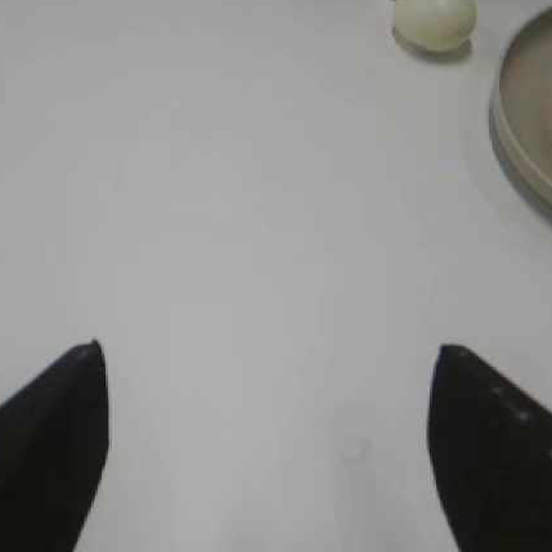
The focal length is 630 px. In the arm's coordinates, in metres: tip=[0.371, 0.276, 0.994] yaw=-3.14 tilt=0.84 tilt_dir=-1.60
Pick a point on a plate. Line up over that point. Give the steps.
Plate: at (542, 128)
Going straight down, the gripper lands at: (242, 500)
Offset right in the image ≈ 0.197 m
Offset up in the image ≈ 0.237 m
Image right, in the arm's axes = (cos(yaw), sin(yaw)) = (cos(-3.14), sin(-3.14)) = (-1.000, -0.002)
Image up, in the arm's axes = (-sin(yaw), cos(yaw)) = (0.002, -1.000)
Move = offset right × image right + offset up × image up = 0.197 × (-1.000, -0.002) + 0.237 × (0.002, -1.000) = (-0.197, -0.237) m
Target = tip + move = (0.371, 0.276) + (-0.197, -0.237) = (0.174, 0.039) m
Distance to move = √((-0.197)² + (-0.237)²) = 0.308 m
Lined up before the move (within 0.02 m)? 0.308 ≥ 0.02, so no
